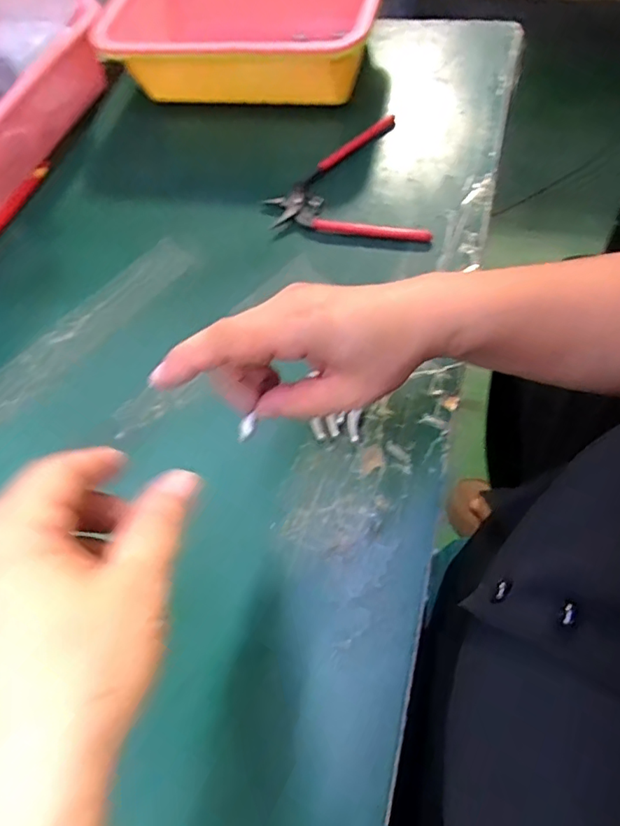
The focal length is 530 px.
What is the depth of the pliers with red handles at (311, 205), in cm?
47.2
